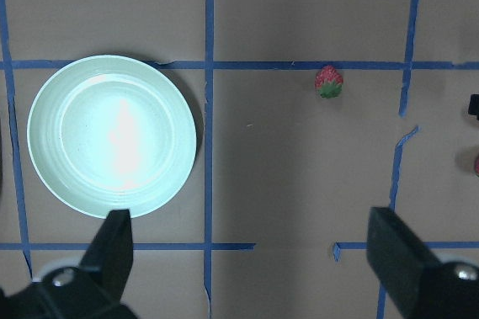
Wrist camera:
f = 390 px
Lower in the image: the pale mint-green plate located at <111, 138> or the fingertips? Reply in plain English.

In the image, the fingertips appear lower than the pale mint-green plate located at <111, 138>.

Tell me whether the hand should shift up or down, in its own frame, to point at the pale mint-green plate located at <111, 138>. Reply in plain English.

To aim directly at the pale mint-green plate located at <111, 138>, the end effector must shift, in its own frame, down.

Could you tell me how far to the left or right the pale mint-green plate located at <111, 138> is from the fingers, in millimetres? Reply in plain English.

The arm's lateral step to align the jaws with the pale mint-green plate located at <111, 138> is 149 millimetres left.

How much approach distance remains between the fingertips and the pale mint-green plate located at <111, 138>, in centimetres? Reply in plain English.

Along the gripper's pointing direction, the pale mint-green plate located at <111, 138> lies ahead of the fingertips by 30.8 centimetres.

